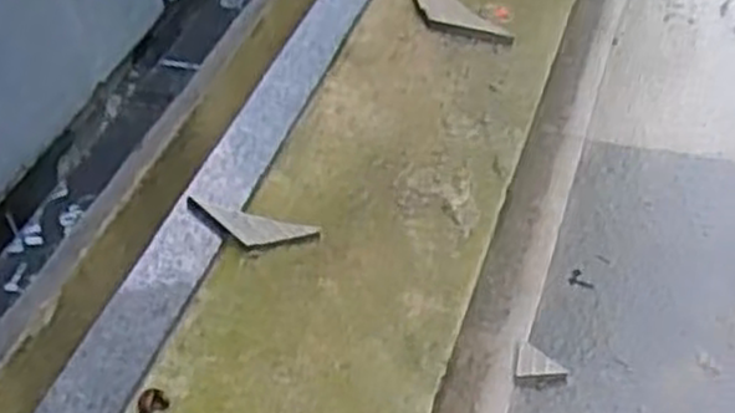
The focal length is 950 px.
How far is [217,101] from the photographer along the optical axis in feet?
4.57

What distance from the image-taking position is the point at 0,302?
3.586 feet

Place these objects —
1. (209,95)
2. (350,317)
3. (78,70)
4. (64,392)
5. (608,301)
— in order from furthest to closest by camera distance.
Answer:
(78,70), (608,301), (209,95), (350,317), (64,392)

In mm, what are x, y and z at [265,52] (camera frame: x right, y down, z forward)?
(-157, -237, 1487)

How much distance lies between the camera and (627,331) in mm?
1573

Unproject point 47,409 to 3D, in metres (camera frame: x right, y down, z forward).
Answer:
(-0.361, 0.231, 1.091)

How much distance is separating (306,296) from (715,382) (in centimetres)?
69.3

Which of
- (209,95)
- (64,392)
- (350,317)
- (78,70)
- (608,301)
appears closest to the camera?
(64,392)

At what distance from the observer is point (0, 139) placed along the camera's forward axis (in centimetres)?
176.9

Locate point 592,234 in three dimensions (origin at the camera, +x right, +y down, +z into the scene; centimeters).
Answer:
(41.8, 5.2, 173.8)

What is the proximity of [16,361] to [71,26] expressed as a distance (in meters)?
0.91

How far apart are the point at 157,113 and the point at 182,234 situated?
6.68 inches

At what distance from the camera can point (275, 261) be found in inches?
51.06

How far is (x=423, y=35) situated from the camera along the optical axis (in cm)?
163.6

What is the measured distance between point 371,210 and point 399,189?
0.06 metres

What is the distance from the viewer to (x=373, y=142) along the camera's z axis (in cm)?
146.2

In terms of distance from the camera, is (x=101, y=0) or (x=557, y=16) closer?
(x=557, y=16)

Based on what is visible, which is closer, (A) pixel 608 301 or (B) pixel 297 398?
(B) pixel 297 398

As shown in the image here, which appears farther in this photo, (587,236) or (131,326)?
(587,236)

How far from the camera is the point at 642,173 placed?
1.83 m

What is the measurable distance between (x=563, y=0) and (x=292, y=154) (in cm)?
57.5

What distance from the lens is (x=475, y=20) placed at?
1.64 m

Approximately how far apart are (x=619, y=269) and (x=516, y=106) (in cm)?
38.8
